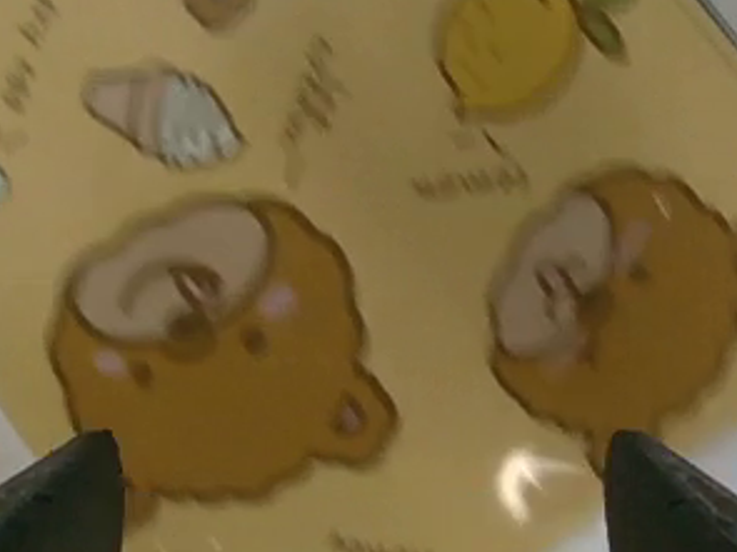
[request] Estimate depth: pixel (x=346, y=520).
[reply] The depth is 24.1 cm.
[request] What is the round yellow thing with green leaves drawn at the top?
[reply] A yellow fruit, perhaps a lemon
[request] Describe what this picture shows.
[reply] A blurry close-up of a glossy yellow surface printed with upside-down brown bear faces, a yellow fruit and other small drawings, with two dark gripper tips at the bottom corners.
[request] Guess how far pixel (x=560, y=443) is from the lens.
[reply] The camera is 22.7 cm from pixel (x=560, y=443).
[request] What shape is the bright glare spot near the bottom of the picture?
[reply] It is a curved, crescent-like shape.
[request] Compute the depth of the yellow bear lid located at (x=383, y=198) in camera coordinates.
[reply] The depth is 23.2 cm.
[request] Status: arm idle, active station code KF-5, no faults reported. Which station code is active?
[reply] KF-5
